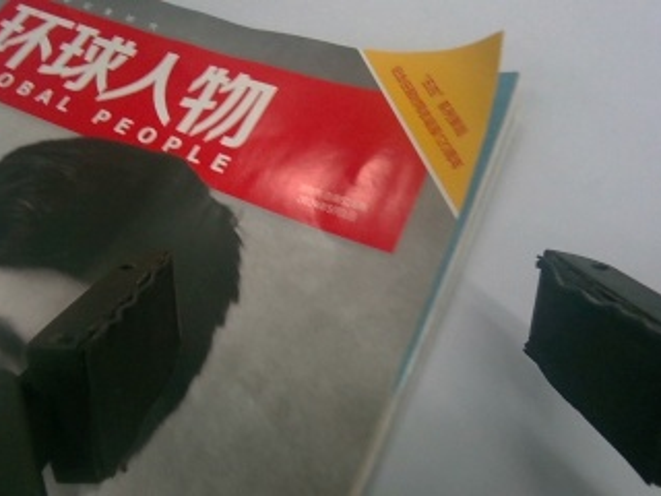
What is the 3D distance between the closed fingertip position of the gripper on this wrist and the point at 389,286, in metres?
0.012

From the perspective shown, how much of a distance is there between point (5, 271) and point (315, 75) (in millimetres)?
114

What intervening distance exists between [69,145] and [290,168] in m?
0.076

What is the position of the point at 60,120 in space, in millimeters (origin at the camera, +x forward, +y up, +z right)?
(150, 44, -92)

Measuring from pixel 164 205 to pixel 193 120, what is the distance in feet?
0.106

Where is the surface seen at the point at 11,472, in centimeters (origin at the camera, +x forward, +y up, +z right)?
(4.6, -2.4, -3.4)

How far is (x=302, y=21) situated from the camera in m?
0.167

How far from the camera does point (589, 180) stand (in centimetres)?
13.0

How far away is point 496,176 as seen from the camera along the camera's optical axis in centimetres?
13.2

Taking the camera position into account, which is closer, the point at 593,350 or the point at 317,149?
the point at 593,350

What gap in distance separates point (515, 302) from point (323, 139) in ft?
0.237

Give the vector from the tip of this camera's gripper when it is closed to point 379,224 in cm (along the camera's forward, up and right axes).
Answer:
(1.2, 1.3, 0.8)

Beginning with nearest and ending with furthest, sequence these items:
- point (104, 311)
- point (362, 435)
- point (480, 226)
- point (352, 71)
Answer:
1. point (104, 311)
2. point (362, 435)
3. point (480, 226)
4. point (352, 71)

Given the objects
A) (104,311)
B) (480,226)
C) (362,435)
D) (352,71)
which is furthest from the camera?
(352,71)

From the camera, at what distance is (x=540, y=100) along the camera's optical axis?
144mm

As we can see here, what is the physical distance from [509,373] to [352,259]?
47mm

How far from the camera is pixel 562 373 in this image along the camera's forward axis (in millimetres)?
85

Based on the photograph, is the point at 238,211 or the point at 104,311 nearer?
the point at 104,311

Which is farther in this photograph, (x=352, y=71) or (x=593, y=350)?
(x=352, y=71)

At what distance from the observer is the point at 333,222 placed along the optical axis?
126 millimetres

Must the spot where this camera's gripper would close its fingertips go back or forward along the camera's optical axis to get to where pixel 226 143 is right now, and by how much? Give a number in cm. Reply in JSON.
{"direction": "forward", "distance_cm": 2.8}

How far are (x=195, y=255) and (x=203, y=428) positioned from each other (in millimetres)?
46

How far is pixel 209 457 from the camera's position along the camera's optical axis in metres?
0.102

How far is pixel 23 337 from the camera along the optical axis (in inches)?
4.62

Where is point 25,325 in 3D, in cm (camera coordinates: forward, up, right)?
(11.9, -2.1, -8.3)

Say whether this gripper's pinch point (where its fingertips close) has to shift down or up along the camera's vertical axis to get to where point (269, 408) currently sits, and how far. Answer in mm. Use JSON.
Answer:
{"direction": "down", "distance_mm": 32}

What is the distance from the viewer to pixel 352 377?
0.108 metres
